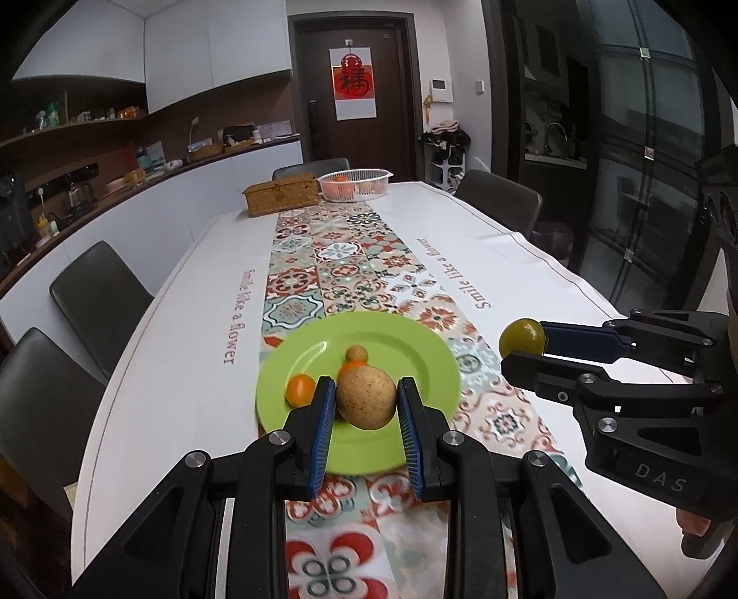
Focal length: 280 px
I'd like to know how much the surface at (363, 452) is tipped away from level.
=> 19°
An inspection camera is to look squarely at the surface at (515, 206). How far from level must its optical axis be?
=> 25°
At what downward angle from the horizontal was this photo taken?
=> 35°
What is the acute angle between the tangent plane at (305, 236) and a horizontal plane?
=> 0°
